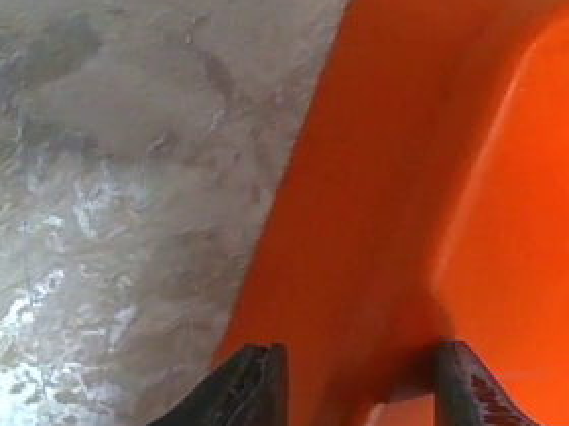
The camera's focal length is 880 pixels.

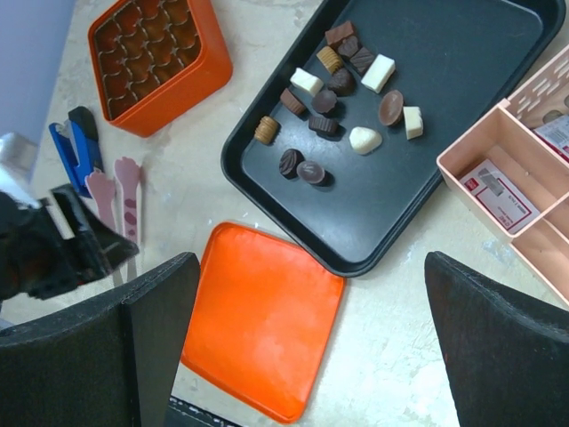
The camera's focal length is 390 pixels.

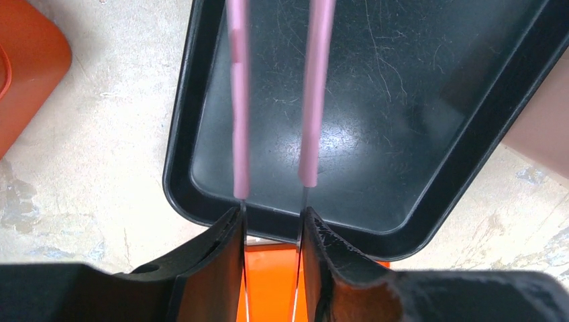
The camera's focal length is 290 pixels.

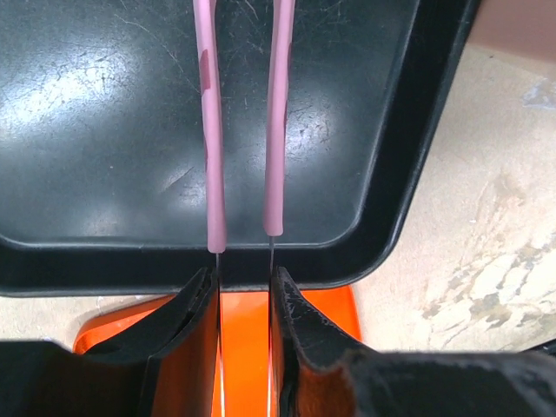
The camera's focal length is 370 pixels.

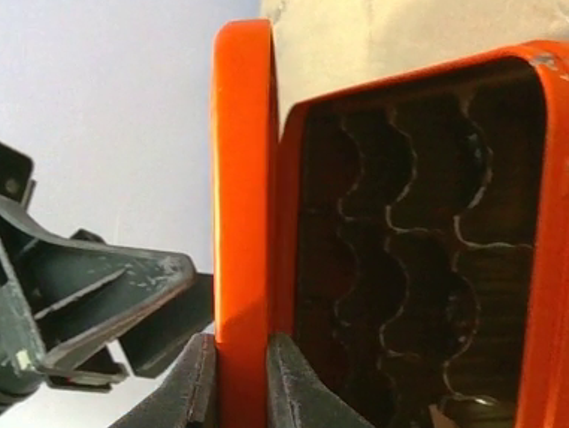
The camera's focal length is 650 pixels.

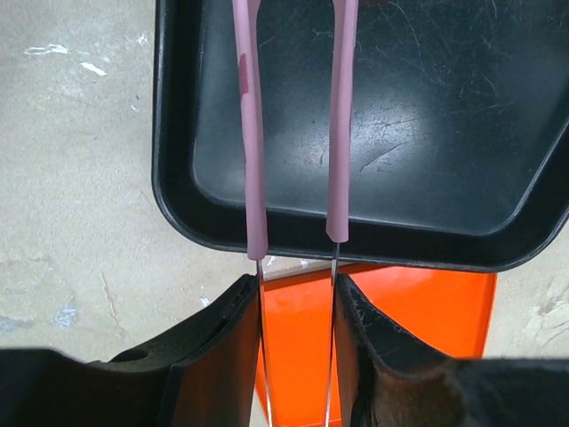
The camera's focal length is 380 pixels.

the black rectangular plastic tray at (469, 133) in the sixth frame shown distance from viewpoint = 0.21 m.
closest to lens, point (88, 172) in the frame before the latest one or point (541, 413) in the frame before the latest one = Point (541, 413) in the frame before the latest one.
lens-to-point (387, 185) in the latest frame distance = 0.22 m.
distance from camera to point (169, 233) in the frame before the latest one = 0.63 m.
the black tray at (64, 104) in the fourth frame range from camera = 0.17 m.
